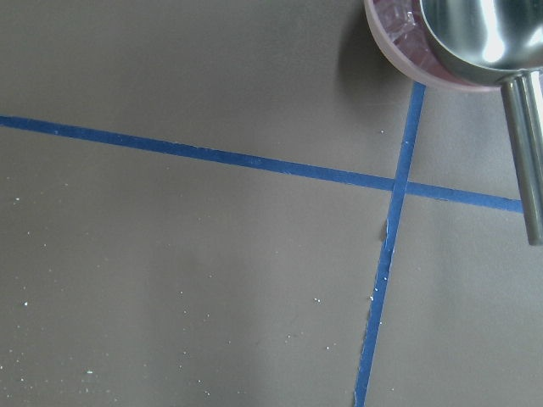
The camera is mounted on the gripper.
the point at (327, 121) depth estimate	32.0cm
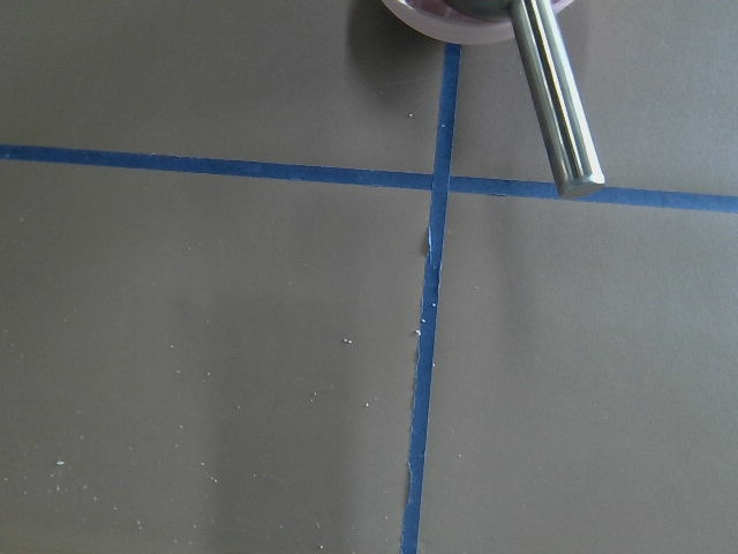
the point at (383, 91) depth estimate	34.0cm
